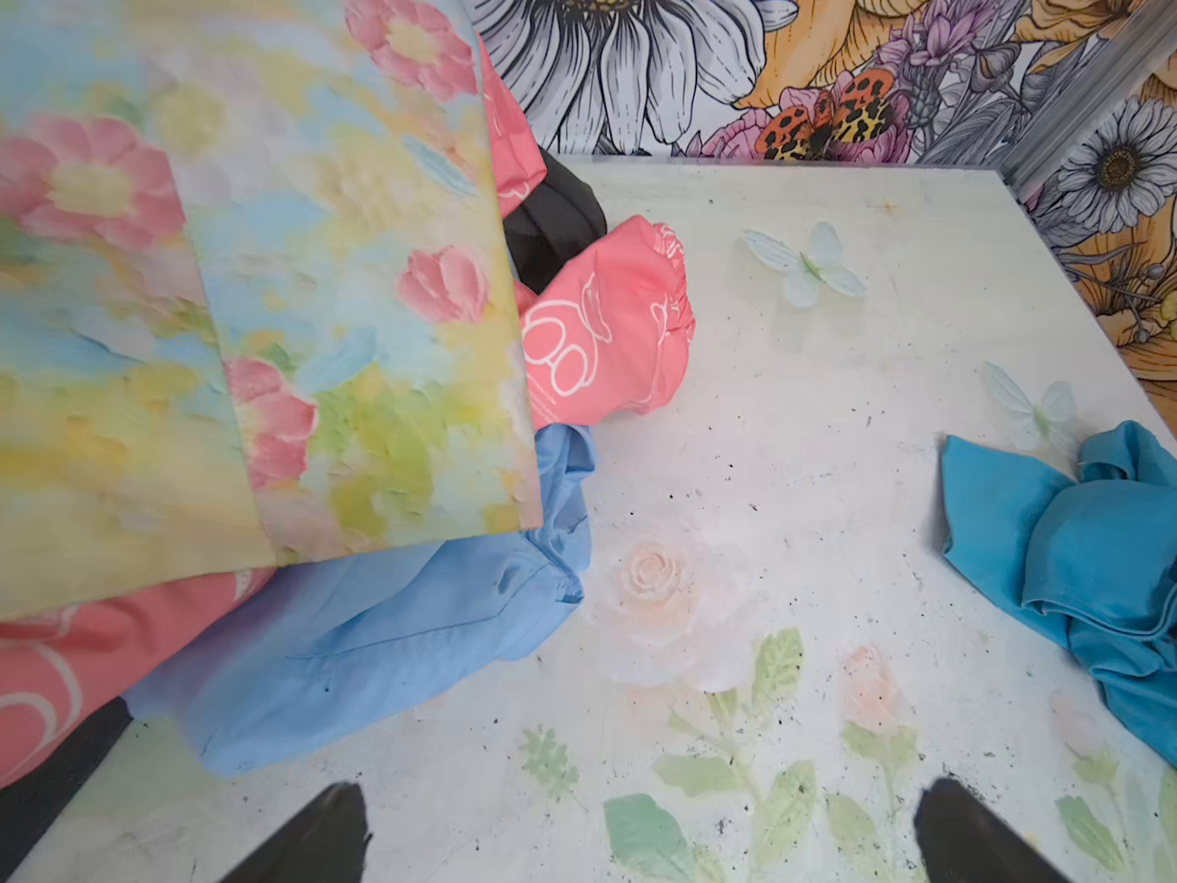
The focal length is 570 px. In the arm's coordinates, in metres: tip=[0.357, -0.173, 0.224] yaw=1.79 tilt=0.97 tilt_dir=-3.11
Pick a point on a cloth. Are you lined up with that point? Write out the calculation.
Cloth: pixel (356, 635)
Spot straight below the gripper: (523, 819)
Gap right in the picture ≈ -0.078 m
Gap up in the picture ≈ 0.063 m
Picture right, in the arm's axes = (cos(yaw), sin(yaw)) = (cos(1.79), sin(1.79)) = (-0.217, 0.976)
Picture up, in the arm's axes = (-sin(yaw), cos(yaw)) = (-0.976, -0.217)
Move = gap right * picture right + gap up * picture up = -0.078 * (-0.217, 0.976) + 0.063 * (-0.976, -0.217) = (-0.045, -0.090) m
Goal = tip + move = (0.357, -0.173) + (-0.045, -0.090) = (0.312, -0.263) m
Length of the move = sqrt((-0.045)^2 + (-0.090)^2) = 0.101 m
Lined up (within 0.02 m)? 0.101 >= 0.02, so no
